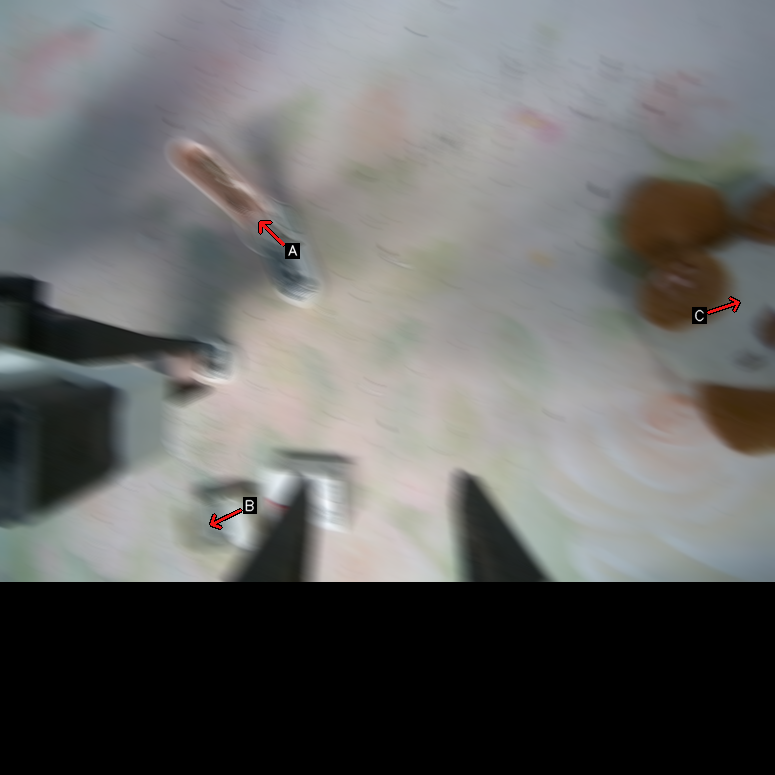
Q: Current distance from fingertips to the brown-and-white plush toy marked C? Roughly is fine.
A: 150 millimetres
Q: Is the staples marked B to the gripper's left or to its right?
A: left
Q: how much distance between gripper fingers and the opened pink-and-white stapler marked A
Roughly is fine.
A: 178 millimetres
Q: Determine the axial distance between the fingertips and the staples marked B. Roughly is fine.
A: 96 millimetres
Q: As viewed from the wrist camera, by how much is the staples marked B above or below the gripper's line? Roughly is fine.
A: down by 171 millimetres
